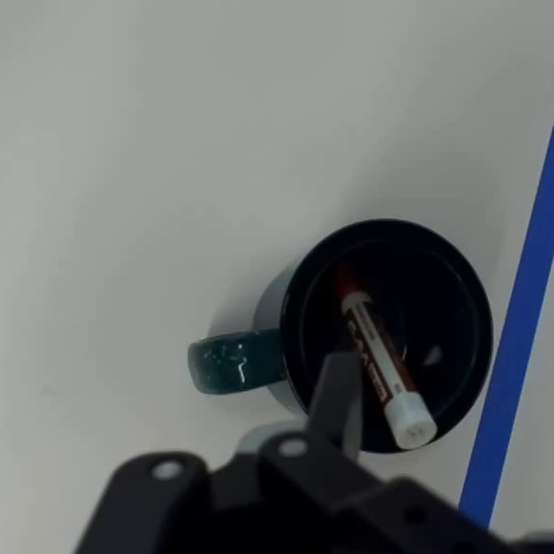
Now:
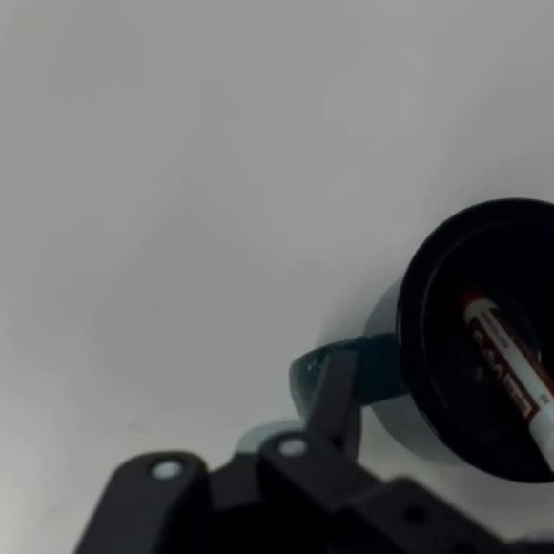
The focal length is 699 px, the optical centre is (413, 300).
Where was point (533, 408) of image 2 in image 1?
[388, 395]
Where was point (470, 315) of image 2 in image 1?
[346, 306]
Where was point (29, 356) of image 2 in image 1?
out of view
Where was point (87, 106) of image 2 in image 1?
[1, 93]
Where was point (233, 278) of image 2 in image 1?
[139, 261]
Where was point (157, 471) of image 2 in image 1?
on the gripper
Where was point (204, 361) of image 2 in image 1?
[112, 334]
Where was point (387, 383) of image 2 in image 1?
[272, 371]
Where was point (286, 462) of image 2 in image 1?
on the gripper
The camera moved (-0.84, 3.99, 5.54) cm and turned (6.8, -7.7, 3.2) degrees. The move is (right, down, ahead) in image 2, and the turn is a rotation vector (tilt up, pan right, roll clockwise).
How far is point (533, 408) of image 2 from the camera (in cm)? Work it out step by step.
In image 1: (388, 395)
Lens distortion: small
Without the rotation = (388, 395) rotated by (-6.8, 7.7, -3.2) degrees = (491, 481)
Shift in y = 481 - 408 = 73 px
Pixels from centre = 481 - 300 = 181 px
Depth = (focal length · move down - pixels from centre · move ahead) / shift = (699 · 3.99 - 181 · 5.54) / 73 = (2789.01 - 1002.74) / 73 = 1786.27 / 73 = 24.5 cm
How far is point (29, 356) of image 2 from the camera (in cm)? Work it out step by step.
In image 1: out of view, so can't triangulate
Depth ≈ 28.9 cm
